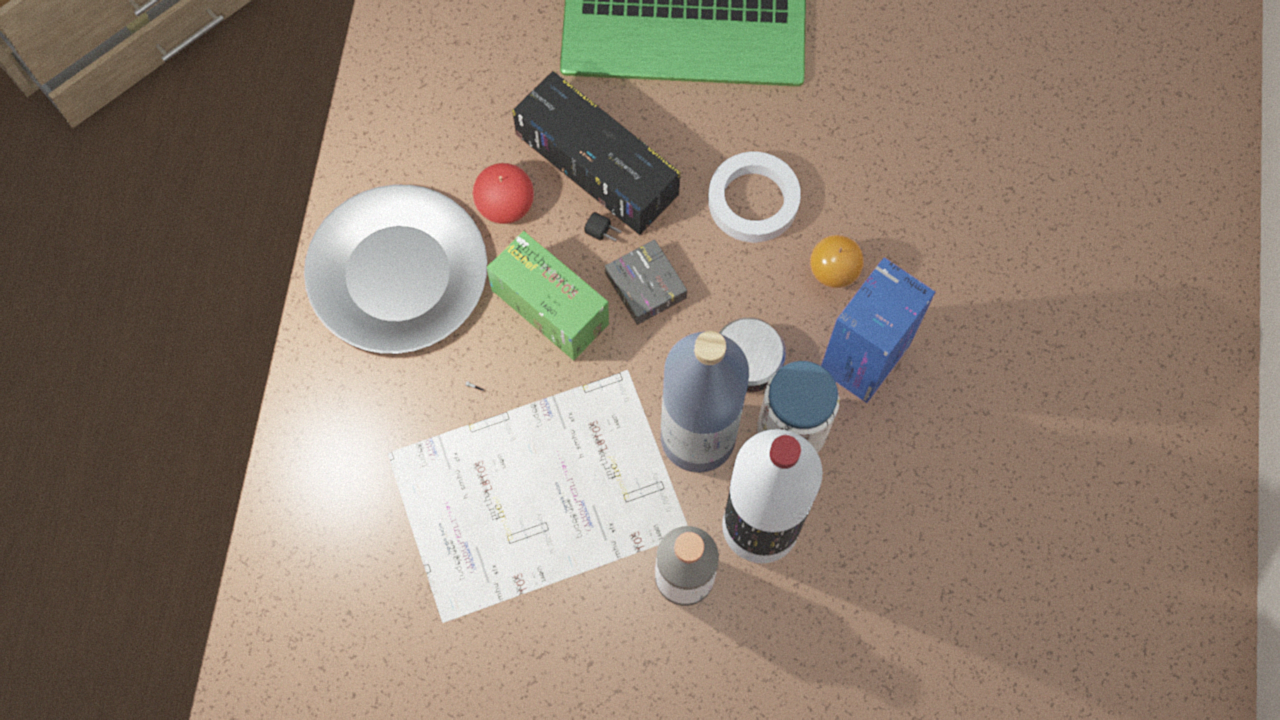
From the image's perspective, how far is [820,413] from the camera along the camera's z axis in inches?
67.22

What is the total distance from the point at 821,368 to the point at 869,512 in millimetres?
198

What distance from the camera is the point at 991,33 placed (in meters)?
2.02

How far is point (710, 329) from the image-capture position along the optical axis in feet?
6.19

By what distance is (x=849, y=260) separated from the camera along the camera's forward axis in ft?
6.09

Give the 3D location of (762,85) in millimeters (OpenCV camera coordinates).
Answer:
(155, -347, 1996)

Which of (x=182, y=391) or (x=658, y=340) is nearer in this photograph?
(x=658, y=340)

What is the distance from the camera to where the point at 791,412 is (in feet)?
5.60

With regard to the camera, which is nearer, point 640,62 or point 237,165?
point 640,62

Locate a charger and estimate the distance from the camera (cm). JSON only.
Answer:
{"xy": [599, 227], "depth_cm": 190.2}

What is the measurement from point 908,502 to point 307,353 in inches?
28.63

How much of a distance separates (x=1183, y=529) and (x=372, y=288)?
989mm

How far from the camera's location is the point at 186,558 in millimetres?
2646

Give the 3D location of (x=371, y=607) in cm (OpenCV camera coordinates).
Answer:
(-30.2, 27.8, 177.3)

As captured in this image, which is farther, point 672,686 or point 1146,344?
point 1146,344

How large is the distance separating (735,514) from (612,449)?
8.78 inches

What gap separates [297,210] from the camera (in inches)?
112.59

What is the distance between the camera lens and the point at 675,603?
5.806 ft
